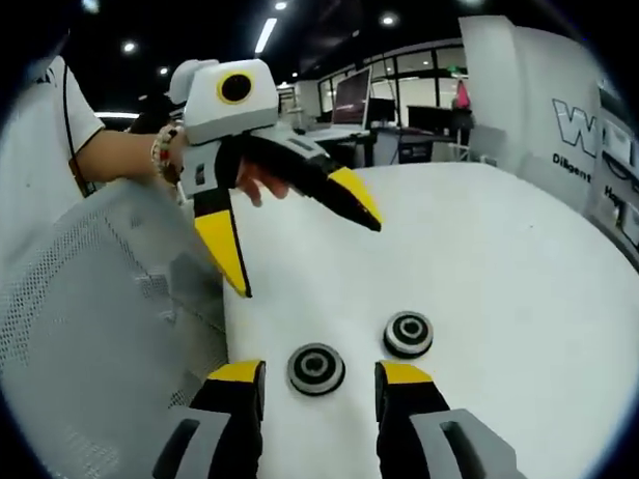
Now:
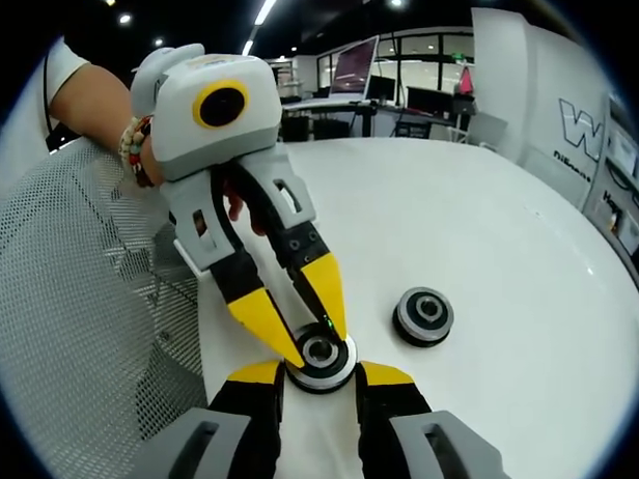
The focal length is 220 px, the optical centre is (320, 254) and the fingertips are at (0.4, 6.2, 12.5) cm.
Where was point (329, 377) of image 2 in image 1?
[322, 382]
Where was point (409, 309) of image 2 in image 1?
[395, 329]
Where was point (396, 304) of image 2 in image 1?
[385, 325]
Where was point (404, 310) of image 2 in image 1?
[390, 330]
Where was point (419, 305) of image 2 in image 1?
[403, 326]
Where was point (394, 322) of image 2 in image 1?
[384, 340]
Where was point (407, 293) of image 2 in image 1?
[393, 317]
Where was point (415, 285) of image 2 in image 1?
[400, 310]
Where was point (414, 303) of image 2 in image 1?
[398, 325]
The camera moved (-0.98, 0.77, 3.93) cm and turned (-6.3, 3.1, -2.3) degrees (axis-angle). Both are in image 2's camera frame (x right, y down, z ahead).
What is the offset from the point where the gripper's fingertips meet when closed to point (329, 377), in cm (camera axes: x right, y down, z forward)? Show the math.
Match in image 1: (322, 382)
Lens distortion: too large to triangulate
Depth by eye ~ 10.6 cm
Right of the camera ~ 0.5 cm
Down from the camera ~ 6.7 cm
From the fingertips = (right, down, depth) - fingertips = (0.5, 6.7, 10.6) - (0.4, 6.2, 12.5) = (0.1, 0.5, -1.9) cm
Between the fingers? yes
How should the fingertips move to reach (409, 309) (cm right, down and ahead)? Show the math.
Match in image 1: (395, 329)
Lens distortion: small
Without the rotation = (395, 329) rotated by (6.3, -3.1, 2.3) degrees = (377, 304)
Disparity in x = 377 - 409 = -32 px
Pixels from centre = 377 - 320 = 57 px
Depth = (focal length * move right - pixels from centre * move ahead) / disparity = (220 * (-0.98) - 57 * 3.93) / (-32) = (-215.6 - 224.01) / (-32) = -439.61 / (-32) = 13.7 cm
Right of the camera ~ 6.1 cm
Down from the camera ~ 3.8 cm
From the fingertips = (right, down, depth) - fingertips = (6.1, 3.8, 13.7) - (0.4, 6.2, 12.5) = (5.7, -2.4, 1.2) cm
Between the fingers? no
